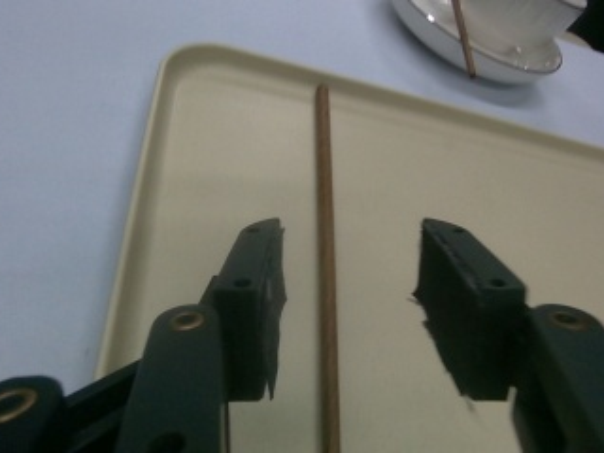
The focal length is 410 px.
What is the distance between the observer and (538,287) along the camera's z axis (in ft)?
0.722

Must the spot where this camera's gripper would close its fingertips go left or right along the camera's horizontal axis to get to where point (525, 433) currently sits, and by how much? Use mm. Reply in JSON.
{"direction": "right", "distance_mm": 25}

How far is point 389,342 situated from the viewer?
0.559 ft

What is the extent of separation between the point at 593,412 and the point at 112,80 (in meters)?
0.225

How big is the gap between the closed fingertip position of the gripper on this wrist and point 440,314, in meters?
0.033

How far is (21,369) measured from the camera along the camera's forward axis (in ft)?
0.411

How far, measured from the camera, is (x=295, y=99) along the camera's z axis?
24.2 cm

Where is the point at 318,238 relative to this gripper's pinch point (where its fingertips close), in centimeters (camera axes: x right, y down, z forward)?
(-0.5, -0.2, 7.6)

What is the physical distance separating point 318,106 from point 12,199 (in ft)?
0.521

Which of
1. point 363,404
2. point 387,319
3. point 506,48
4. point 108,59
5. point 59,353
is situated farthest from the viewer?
point 506,48

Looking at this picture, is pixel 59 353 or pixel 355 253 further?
pixel 355 253

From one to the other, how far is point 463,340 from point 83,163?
16.2 cm

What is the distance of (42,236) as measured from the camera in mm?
150

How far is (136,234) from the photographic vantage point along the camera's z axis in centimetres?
15.5

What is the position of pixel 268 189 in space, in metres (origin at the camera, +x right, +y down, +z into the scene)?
(-0.015, -0.017, 0.195)

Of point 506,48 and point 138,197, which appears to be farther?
point 506,48

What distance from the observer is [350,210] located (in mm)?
206

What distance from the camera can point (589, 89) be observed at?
1.407 feet

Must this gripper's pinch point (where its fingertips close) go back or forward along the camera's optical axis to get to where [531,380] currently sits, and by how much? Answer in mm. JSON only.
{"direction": "back", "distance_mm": 48}

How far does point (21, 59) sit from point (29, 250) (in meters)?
0.105

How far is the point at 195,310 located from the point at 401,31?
13.72 inches

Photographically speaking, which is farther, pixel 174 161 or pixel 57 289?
pixel 174 161

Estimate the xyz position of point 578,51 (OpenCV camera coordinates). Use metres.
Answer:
(0.339, -0.214, 0.490)

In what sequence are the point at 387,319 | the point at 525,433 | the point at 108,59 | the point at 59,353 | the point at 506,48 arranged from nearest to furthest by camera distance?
the point at 525,433
the point at 59,353
the point at 387,319
the point at 108,59
the point at 506,48

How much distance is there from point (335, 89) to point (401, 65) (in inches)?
3.76

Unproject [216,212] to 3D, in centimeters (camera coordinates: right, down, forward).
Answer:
(-3.7, -0.6, 17.9)

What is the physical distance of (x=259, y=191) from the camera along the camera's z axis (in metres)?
0.193
